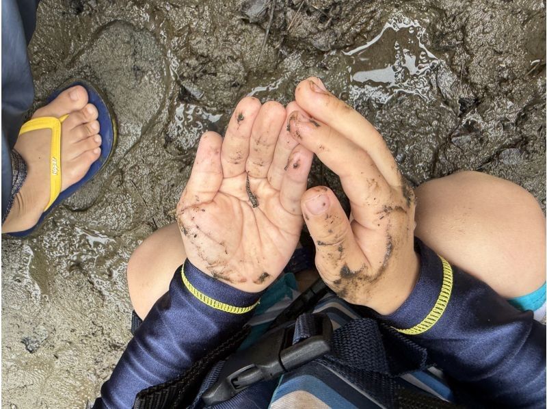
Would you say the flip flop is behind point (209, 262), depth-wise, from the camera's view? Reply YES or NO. YES
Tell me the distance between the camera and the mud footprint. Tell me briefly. 66.5 cm.
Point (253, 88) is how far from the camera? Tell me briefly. I'd estimate 63.9 cm.
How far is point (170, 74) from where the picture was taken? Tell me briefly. It's about 64.8 cm away.
